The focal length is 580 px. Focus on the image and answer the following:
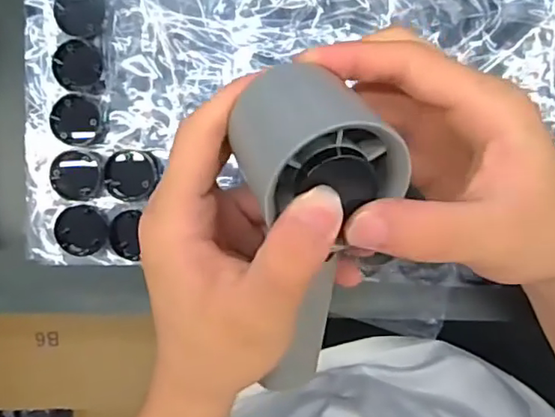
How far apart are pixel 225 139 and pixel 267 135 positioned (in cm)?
2.4

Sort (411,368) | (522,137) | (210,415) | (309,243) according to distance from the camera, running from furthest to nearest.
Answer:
(411,368)
(210,415)
(522,137)
(309,243)

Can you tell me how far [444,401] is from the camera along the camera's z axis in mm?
464

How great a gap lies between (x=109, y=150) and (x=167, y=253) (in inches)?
5.26

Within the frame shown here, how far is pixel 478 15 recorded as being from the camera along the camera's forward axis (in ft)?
1.098

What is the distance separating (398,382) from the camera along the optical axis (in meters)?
0.480

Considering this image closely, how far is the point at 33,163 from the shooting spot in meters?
0.351

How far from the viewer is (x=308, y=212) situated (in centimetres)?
20.2

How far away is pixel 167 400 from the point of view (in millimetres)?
261

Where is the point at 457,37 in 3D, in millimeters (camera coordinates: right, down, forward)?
(105, -100, 338)

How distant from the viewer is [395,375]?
0.487 meters

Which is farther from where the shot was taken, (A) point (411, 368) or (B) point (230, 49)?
(A) point (411, 368)

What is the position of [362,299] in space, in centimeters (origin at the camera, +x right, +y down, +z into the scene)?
(5.2, 5.6, 35.6)

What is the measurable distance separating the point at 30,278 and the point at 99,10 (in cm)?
17.2

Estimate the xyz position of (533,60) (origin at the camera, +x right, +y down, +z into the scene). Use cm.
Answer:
(14.5, -8.4, 32.8)

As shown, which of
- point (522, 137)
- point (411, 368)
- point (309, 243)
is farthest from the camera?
point (411, 368)

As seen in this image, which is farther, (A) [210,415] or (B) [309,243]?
(A) [210,415]

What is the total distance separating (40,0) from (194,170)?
0.194m

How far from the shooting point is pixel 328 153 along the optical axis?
207mm

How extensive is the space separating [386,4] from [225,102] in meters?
0.150

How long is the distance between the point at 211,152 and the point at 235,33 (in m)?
0.136

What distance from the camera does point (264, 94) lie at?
229 mm

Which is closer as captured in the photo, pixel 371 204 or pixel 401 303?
pixel 371 204
